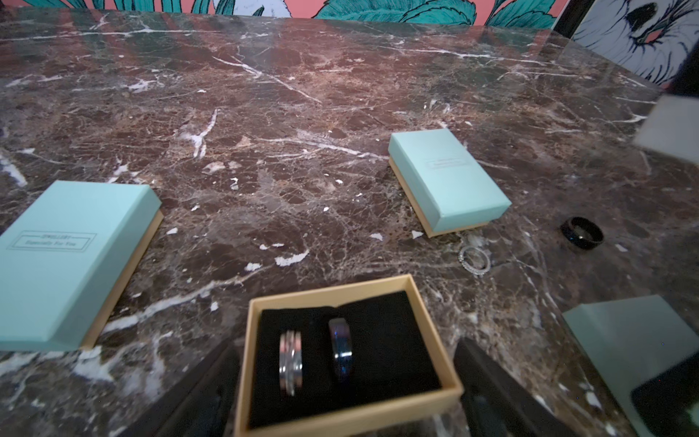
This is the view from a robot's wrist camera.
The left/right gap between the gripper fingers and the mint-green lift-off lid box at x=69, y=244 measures 5.1 inches to the left.
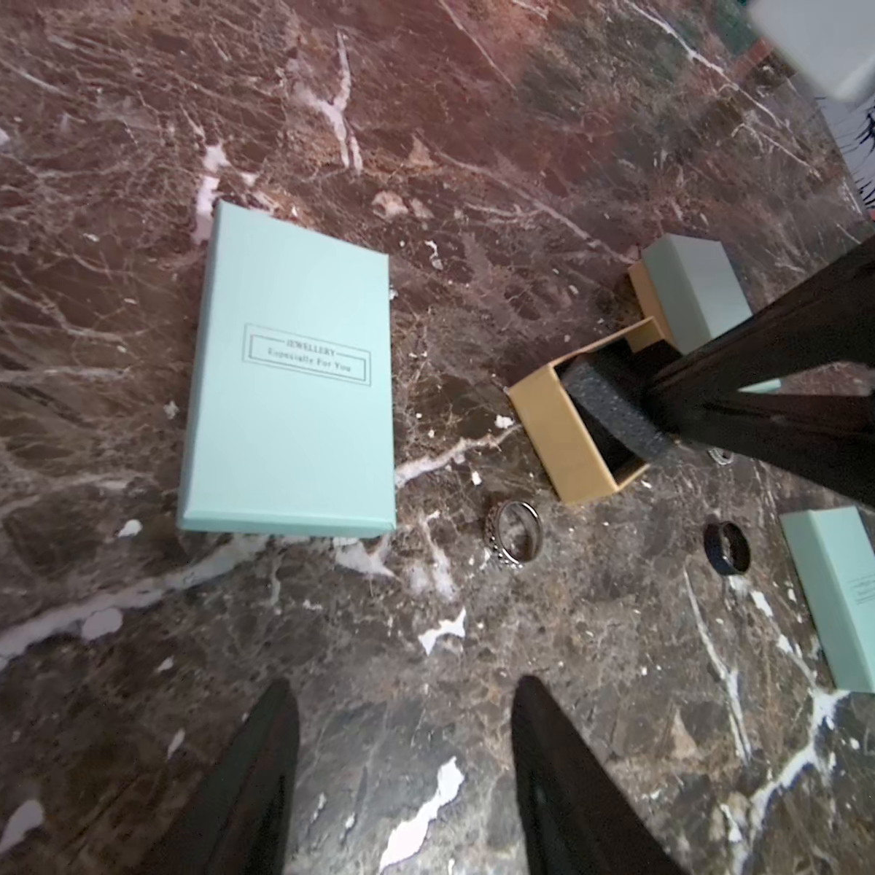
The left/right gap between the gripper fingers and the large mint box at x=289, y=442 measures 1.1 inches to the left.
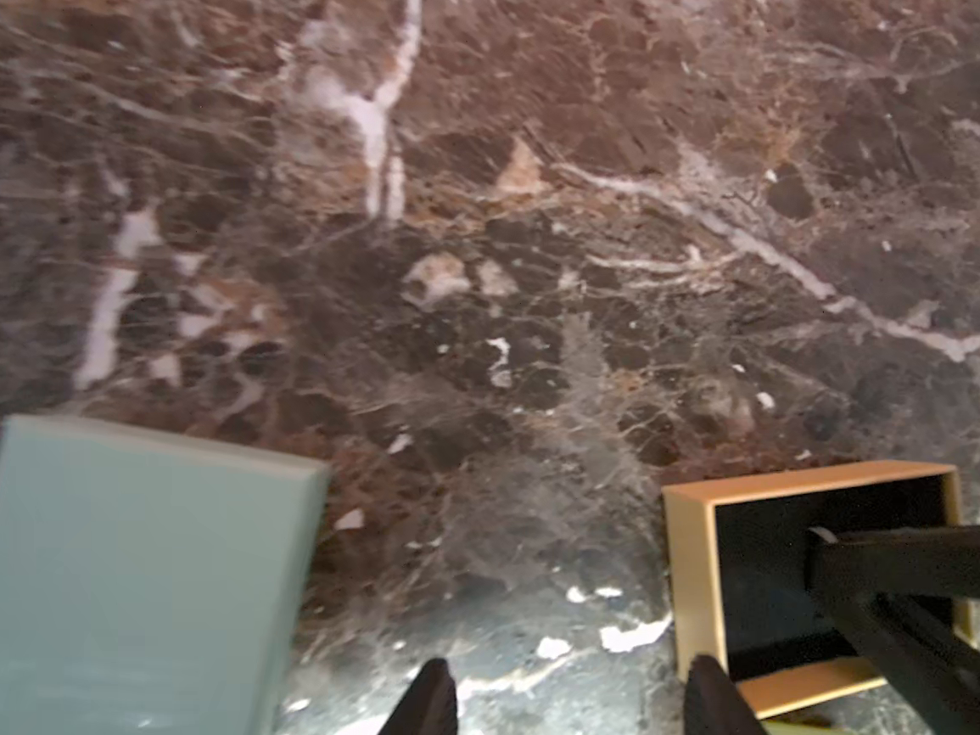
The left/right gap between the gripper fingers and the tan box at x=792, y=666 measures 2.4 inches to the right.
